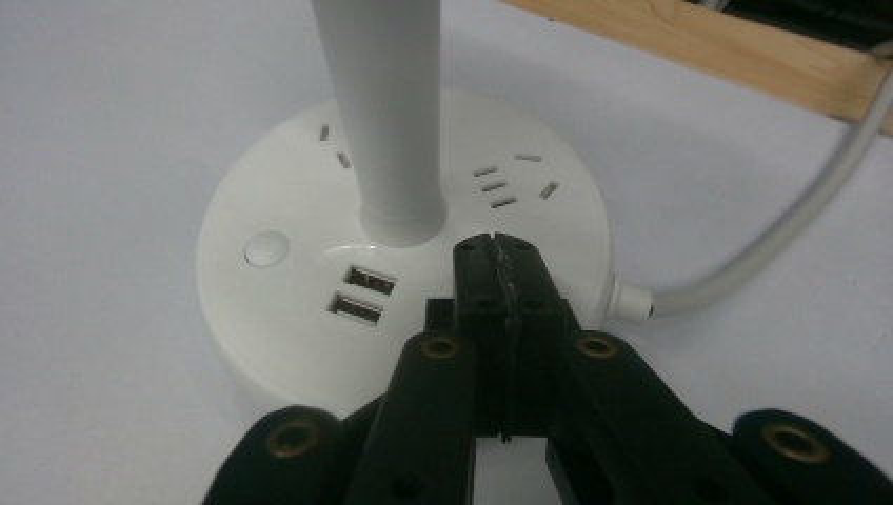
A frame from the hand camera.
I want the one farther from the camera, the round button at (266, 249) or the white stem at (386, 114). round button
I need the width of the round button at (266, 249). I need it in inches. 0.5
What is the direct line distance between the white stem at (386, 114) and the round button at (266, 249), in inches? 2.2
